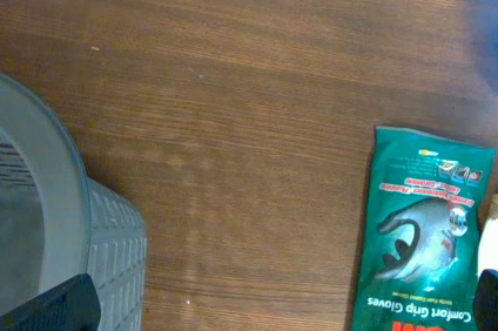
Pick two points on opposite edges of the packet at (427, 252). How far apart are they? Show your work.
True size ≈ 12.5 cm
Endpoints: (363, 247), (476, 256)
Size in pixels = sqrt((476 - 363)^2 + (256 - 247)^2) = 113 px
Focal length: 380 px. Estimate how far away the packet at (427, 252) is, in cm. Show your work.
Depth = focal length * true size / size in pixels = 380 * 12.5 / 113 = 42.0 cm
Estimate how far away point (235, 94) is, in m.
0.45
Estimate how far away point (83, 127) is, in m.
0.43
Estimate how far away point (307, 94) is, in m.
0.46
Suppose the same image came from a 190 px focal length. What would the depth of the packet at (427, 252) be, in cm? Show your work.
Depth = focal length * true size / size in pixels = 190 * 12.5 / 113 = 21.0 cm
